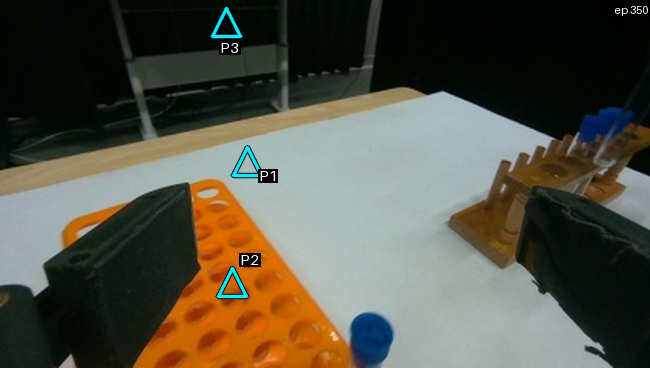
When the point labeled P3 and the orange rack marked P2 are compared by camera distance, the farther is the point labeled P3.
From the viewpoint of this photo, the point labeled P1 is 423 millimeters away.
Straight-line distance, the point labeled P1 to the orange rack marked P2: 230 millimeters.
